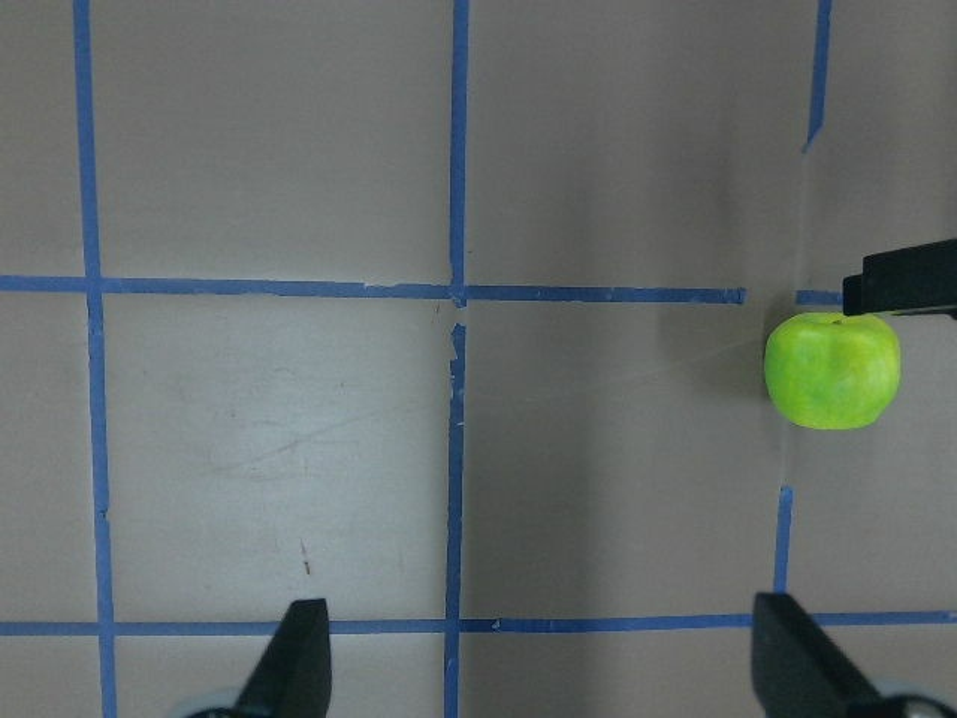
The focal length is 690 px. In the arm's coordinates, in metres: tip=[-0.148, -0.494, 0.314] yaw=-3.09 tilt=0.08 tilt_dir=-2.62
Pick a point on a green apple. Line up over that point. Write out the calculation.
Green apple: at (833, 371)
Spot straight below the gripper: (470, 410)
Offset right in the picture ≈ 0.215 m
Offset up in the picture ≈ 0.028 m
Picture right, in the arm's axes = (cos(yaw), sin(yaw)) = (cos(-3.09), sin(-3.09)) = (-0.999, -0.052)
Picture up, in the arm's axes = (-sin(yaw), cos(yaw)) = (0.052, -0.999)
Move = offset right × picture right + offset up × picture up = 0.215 × (-0.999, -0.052) + 0.028 × (0.052, -0.999) = (-0.213, -0.039) m
New position = tip + move = (-0.148, -0.494) + (-0.213, -0.039) = (-0.361, -0.533) m
Distance to move = √((-0.213)² + (-0.039)²) = 0.217 m
Lined up before the move (within 0.02 m)? 0.217 ≥ 0.02, so no
